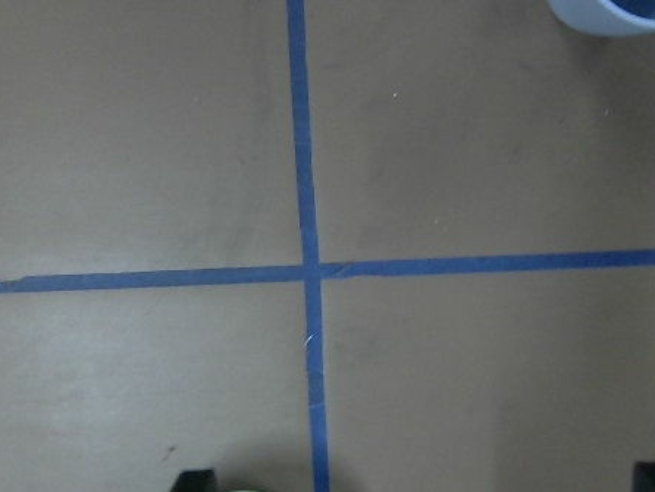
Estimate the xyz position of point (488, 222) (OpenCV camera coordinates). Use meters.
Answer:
(0.096, -0.014, 0.401)

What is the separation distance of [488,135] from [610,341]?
0.481 feet

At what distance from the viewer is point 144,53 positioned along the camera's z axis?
39.8 centimetres

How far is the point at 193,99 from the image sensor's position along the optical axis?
401 mm

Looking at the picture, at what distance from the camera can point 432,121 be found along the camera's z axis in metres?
0.393

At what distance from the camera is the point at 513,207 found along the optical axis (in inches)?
15.70

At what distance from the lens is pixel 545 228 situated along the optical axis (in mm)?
400

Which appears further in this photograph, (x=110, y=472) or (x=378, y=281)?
(x=110, y=472)

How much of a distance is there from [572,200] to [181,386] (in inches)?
10.38

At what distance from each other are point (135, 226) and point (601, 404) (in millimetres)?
305

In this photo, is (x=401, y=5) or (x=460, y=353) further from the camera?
(x=460, y=353)

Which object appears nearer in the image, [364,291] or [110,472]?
[364,291]

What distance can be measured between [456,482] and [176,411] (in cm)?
18.1

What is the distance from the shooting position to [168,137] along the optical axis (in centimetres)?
40.6

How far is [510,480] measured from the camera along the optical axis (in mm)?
428

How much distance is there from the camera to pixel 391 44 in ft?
1.272

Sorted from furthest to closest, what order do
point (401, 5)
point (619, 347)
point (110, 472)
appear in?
1. point (110, 472)
2. point (619, 347)
3. point (401, 5)

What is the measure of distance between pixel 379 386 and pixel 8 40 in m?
0.299

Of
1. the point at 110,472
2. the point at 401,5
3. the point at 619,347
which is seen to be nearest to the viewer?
the point at 401,5

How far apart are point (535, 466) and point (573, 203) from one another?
0.167 metres

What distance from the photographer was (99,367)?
0.434 metres

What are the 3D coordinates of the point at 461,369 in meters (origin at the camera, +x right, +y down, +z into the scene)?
(0.083, 0.076, 0.418)

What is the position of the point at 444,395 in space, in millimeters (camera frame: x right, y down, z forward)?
(72, 93, 422)
